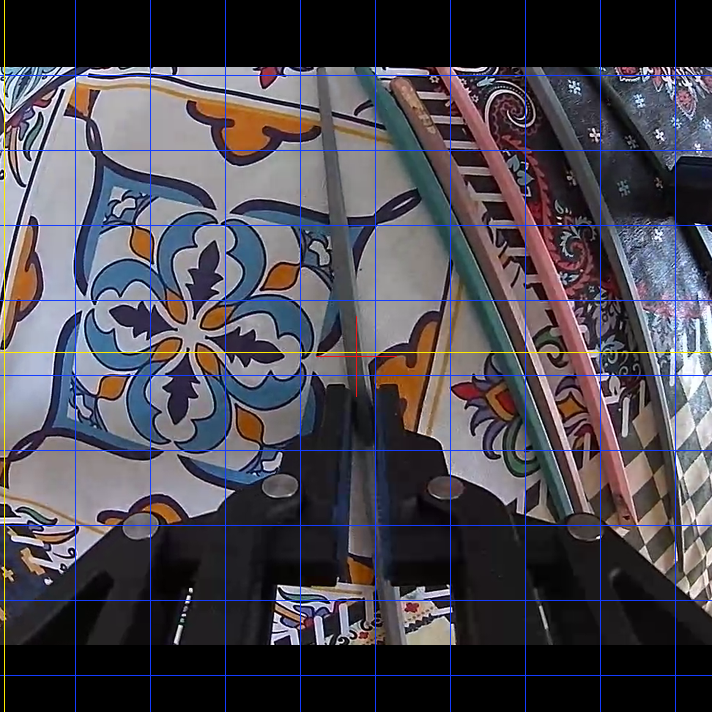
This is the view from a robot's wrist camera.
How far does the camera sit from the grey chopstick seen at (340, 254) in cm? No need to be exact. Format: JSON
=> {"value_cm": 13}
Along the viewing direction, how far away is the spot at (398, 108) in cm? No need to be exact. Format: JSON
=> {"value_cm": 12}
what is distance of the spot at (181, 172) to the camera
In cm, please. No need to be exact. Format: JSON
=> {"value_cm": 12}
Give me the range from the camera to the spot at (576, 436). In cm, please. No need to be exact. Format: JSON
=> {"value_cm": 14}
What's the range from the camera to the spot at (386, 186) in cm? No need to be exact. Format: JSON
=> {"value_cm": 13}
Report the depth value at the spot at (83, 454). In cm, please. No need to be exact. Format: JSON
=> {"value_cm": 12}
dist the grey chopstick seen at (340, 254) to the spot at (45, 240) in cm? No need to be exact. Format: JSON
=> {"value_cm": 10}
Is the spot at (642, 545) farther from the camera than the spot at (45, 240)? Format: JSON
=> {"value": true}
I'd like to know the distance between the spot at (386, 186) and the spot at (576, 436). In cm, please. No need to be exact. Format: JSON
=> {"value_cm": 11}
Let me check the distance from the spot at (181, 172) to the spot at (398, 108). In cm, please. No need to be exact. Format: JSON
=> {"value_cm": 7}
